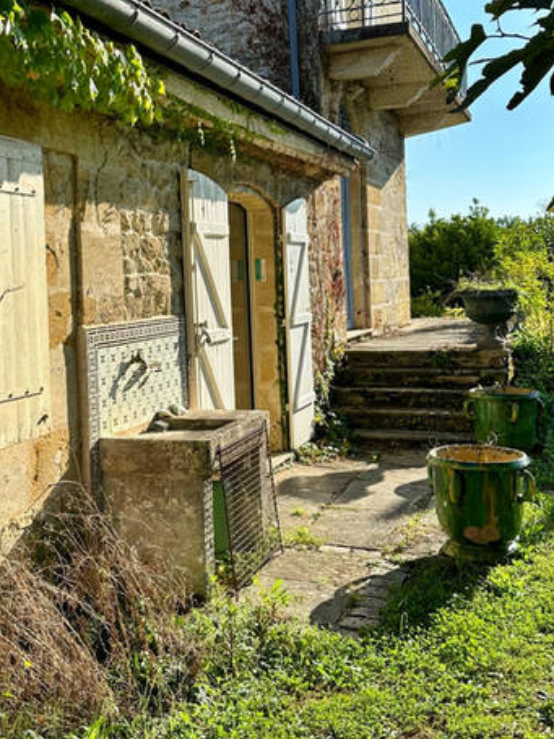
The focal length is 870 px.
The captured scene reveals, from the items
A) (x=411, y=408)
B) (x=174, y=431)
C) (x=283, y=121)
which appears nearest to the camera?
(x=174, y=431)

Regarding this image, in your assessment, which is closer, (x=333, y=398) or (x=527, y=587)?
(x=527, y=587)

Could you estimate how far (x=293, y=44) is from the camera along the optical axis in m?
9.10

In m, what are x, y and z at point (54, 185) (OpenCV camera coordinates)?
(-1.22, -1.01, 4.68)

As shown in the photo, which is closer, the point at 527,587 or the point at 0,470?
the point at 0,470

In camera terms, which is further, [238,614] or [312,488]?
[312,488]

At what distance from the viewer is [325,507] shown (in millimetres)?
7101

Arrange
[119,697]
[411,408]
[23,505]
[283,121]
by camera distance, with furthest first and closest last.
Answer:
1. [411,408]
2. [283,121]
3. [23,505]
4. [119,697]

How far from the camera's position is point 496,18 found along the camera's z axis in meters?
1.22

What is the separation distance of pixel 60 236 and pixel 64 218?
0.11 metres

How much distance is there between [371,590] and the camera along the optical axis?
5.30 m

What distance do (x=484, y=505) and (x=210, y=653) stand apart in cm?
194

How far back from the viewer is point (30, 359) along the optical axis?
4364mm

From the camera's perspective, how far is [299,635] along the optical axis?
4515mm

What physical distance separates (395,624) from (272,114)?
3934 millimetres

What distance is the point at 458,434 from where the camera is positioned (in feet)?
30.0

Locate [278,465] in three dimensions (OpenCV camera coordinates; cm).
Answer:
(1, 87, 825)

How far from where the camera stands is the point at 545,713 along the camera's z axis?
3.89m

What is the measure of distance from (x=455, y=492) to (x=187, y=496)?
1613 mm

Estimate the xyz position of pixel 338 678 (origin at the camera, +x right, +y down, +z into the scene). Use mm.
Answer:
(274, 1393, 4193)

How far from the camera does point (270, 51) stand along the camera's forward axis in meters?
9.34

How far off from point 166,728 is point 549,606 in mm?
2304

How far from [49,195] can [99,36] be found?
899 millimetres
